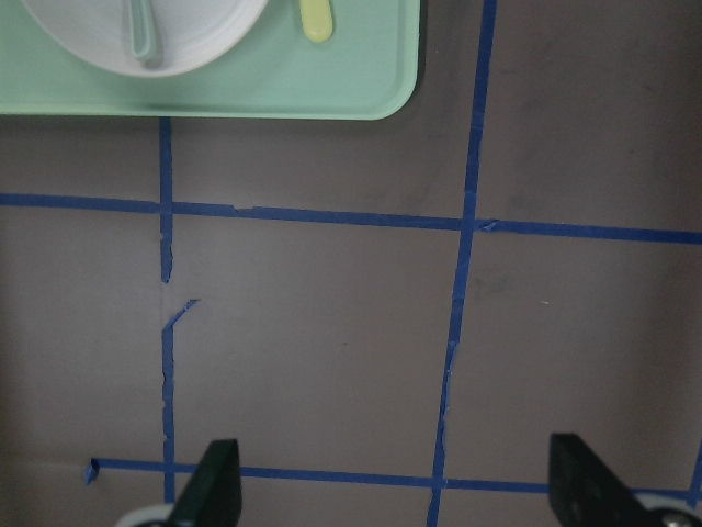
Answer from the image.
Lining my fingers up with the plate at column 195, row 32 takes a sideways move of 13 centimeters to the left.
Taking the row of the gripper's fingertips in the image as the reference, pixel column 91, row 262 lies above it.
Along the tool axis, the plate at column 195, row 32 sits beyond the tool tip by 24 centimeters.
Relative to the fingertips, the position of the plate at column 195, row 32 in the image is higher.
